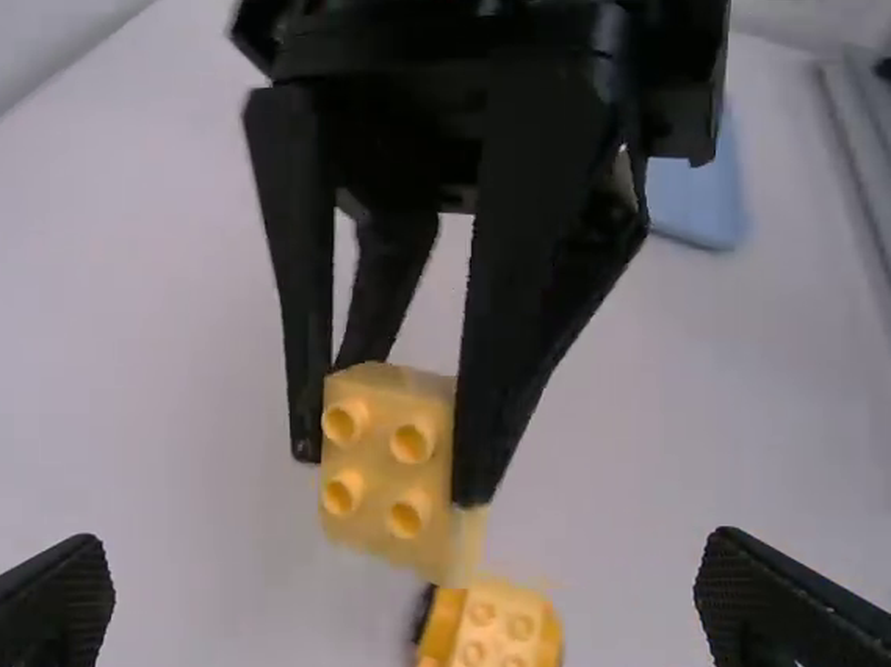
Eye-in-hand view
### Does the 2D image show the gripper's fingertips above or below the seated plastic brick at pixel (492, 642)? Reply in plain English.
The gripper's fingertips appear above the seated plastic brick at pixel (492, 642) in the 2D image.

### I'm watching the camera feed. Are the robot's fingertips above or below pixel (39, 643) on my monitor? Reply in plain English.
In the photo, the robot's fingertips are above pixel (39, 643).

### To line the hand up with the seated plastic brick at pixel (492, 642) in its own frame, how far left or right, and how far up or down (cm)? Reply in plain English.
The sideways and vertical offset from the gripper's axis to the seated plastic brick at pixel (492, 642) is 3.4 centimetres to the right and 13.8 centimetres down.

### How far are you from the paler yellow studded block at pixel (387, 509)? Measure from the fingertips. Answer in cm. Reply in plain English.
The separation between the fingertips and the paler yellow studded block at pixel (387, 509) measures 2.5 centimetres.

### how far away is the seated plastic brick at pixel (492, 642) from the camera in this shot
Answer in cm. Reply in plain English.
The depth of the seated plastic brick at pixel (492, 642) is 23.9 centimetres.

